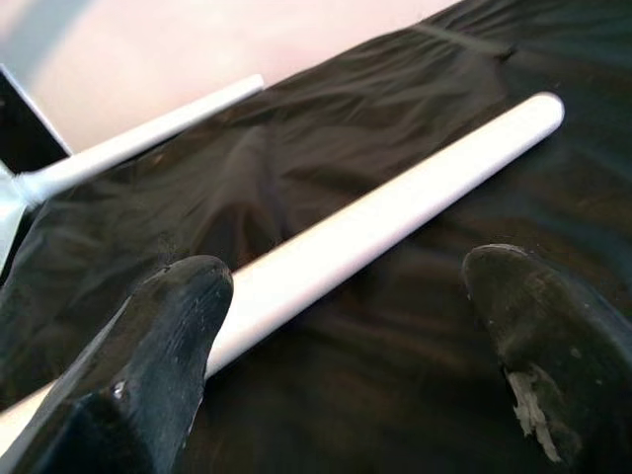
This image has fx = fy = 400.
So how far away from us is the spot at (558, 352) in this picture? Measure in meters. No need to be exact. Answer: 0.07
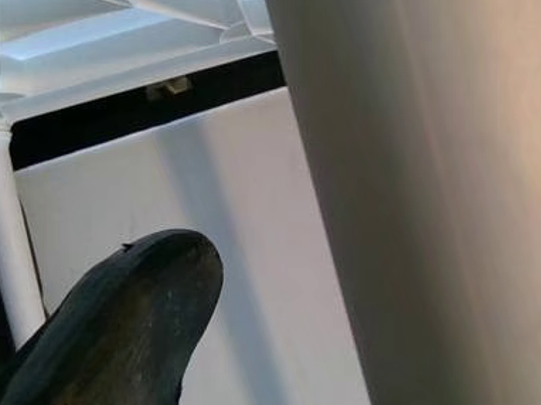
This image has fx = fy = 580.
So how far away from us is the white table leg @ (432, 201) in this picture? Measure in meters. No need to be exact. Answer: 0.06
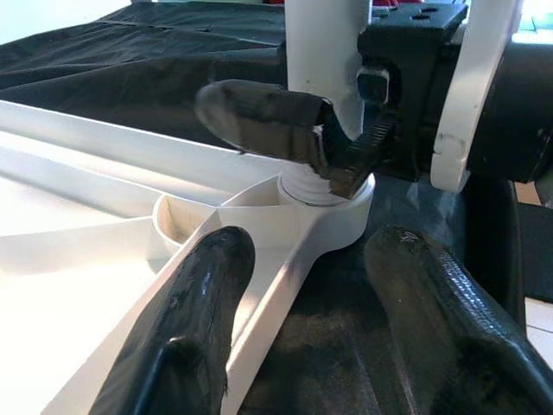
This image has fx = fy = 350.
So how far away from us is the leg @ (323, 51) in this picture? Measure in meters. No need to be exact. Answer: 0.13
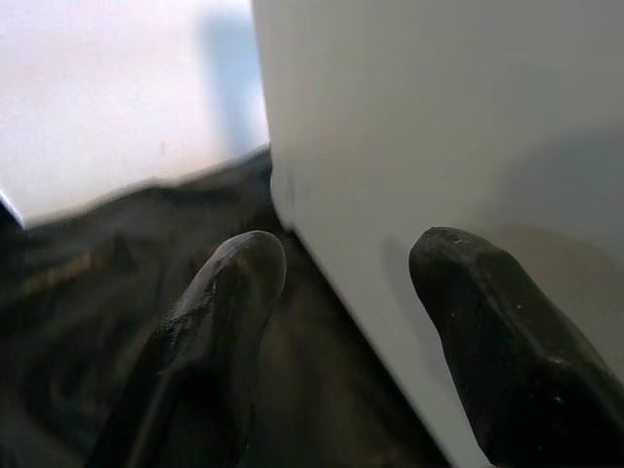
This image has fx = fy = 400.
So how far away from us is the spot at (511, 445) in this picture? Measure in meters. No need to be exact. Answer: 0.06
